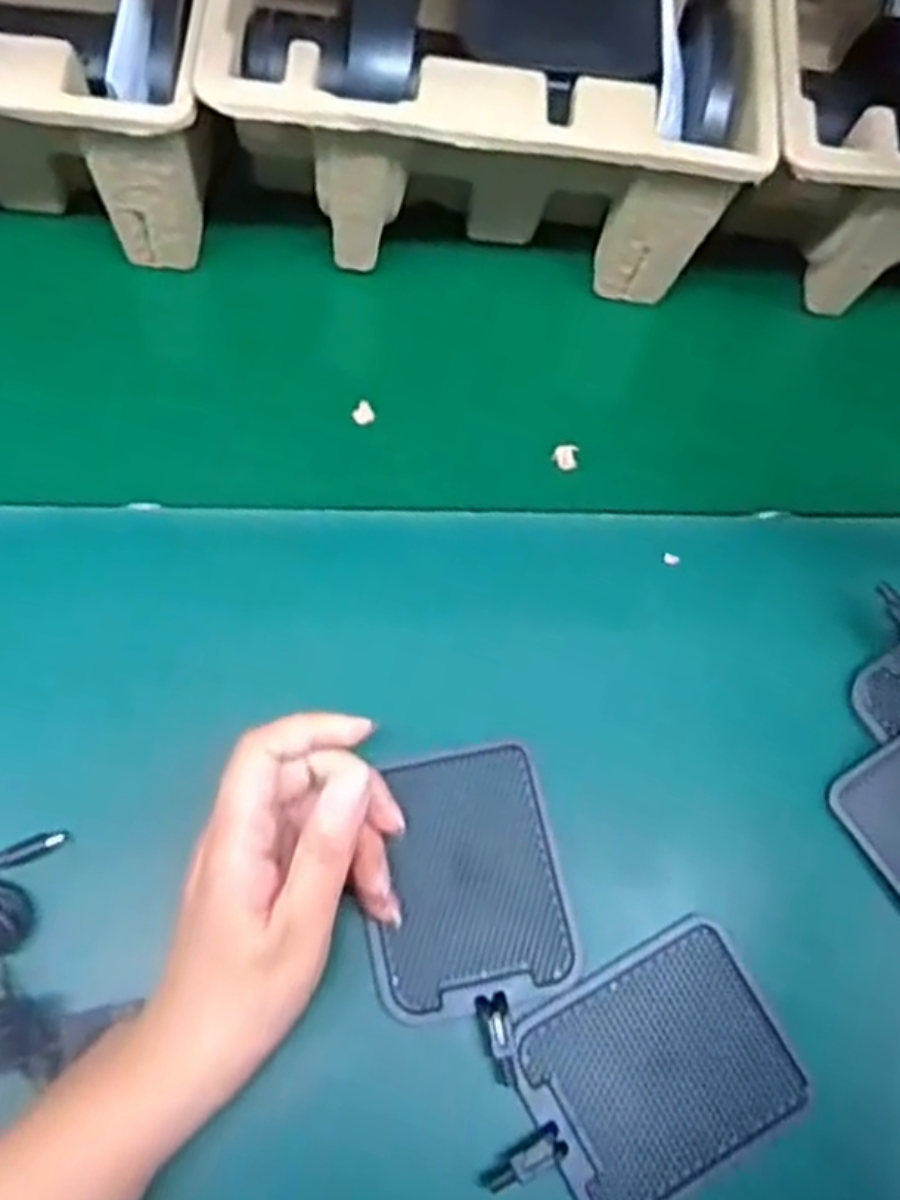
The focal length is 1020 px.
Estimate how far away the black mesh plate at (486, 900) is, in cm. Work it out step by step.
Endpoints: (480, 748), (480, 1020)
Real size ~ 10.6 cm
Size in the image = 1020 - 748 = 272 px
Distance from the camera = focal length * real size / size in the image = 1020 * 10.6 / 272 = 39.8 cm
